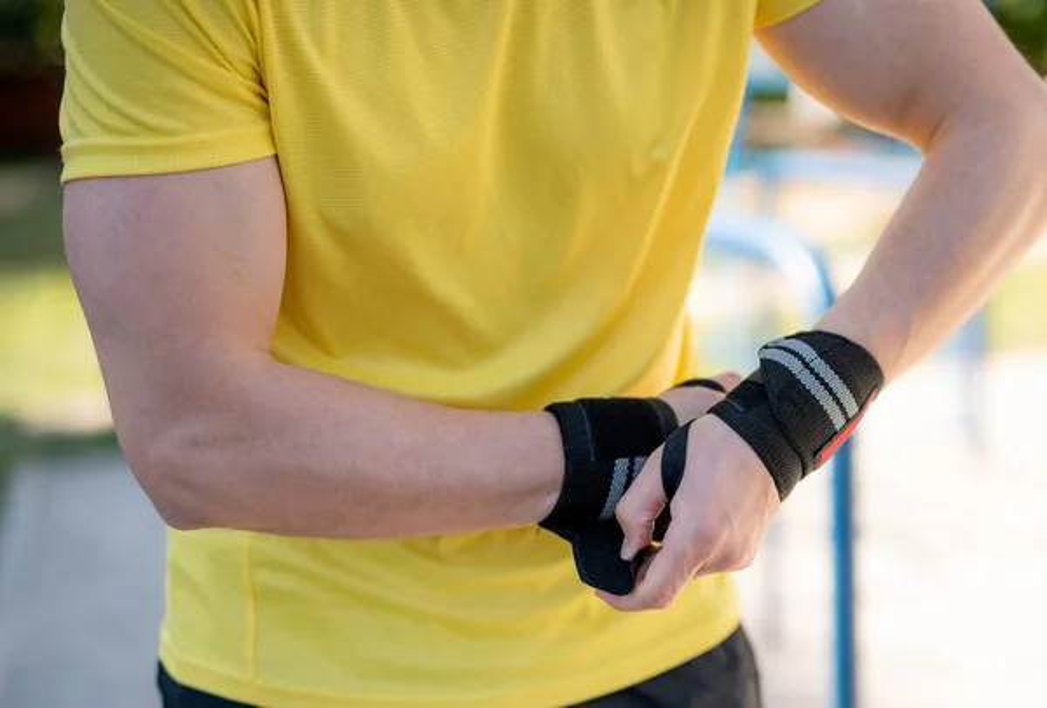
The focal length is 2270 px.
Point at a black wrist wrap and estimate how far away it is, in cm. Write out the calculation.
Location: (602, 478)
Opposite edges: (587, 583), (616, 398)
Size in pixels = √((616 − 587)² + (583 − 398)²) = 187 px
Actual size ≈ 11.0 cm
Depth = focal length × actual size / size in pixels = 2270 × 11.0 / 187 = 133.5 cm
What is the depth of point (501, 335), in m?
1.383
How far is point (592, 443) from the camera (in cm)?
132.8
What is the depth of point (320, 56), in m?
1.271
